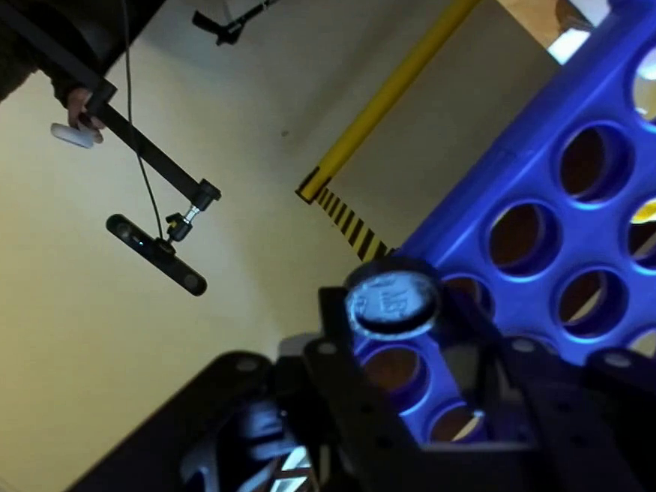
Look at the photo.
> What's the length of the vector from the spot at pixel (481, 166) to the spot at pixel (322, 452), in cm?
Measured point to point, the spot at pixel (481, 166) and the spot at pixel (322, 452) are 10.7 cm apart.
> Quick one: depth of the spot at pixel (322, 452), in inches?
The spot at pixel (322, 452) lies at roughly 4.3 in from the camera.
